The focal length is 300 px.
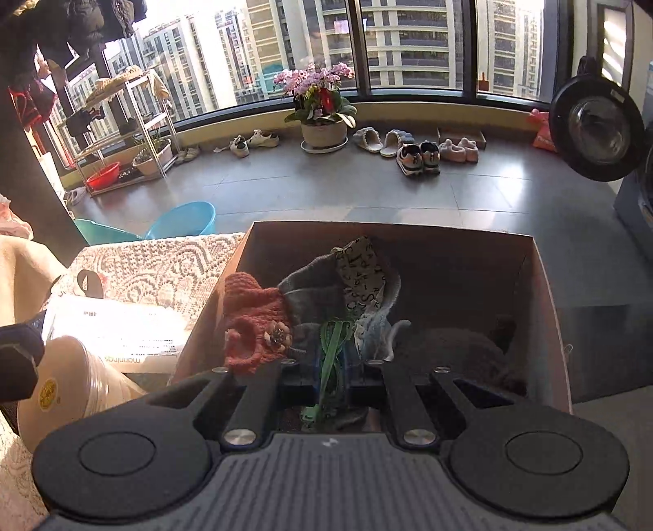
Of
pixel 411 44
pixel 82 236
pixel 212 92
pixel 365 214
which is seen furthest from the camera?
pixel 212 92

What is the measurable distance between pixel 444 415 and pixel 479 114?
1.92 meters

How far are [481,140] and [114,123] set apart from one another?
9.069ft

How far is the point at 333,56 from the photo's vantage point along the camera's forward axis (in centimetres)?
152.0

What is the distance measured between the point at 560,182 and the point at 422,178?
747 millimetres

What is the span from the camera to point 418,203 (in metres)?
1.16

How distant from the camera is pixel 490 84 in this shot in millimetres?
1417

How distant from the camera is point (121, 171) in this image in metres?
1.97

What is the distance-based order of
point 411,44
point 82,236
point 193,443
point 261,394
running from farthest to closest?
point 411,44
point 82,236
point 261,394
point 193,443

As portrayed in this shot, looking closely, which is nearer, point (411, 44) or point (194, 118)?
point (411, 44)

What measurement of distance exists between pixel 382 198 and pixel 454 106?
88.6 cm

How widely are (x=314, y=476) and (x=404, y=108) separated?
186.6 cm

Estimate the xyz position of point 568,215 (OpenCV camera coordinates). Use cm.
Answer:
(102.1, -25.7, 99.5)

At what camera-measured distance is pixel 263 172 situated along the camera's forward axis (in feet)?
4.97

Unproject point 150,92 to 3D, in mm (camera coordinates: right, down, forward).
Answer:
(-1227, -1260, 1547)

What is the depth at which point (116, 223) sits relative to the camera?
4.941 ft

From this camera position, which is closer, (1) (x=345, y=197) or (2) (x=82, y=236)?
(2) (x=82, y=236)

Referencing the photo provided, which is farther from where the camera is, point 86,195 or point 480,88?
point 86,195

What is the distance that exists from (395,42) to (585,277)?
5.134 ft

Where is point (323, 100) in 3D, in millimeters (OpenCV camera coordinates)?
(-34, -899, 1388)

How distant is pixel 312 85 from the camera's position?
131.9 cm

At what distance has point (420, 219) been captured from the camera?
3.568 ft

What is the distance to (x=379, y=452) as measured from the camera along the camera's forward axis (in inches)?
2.03
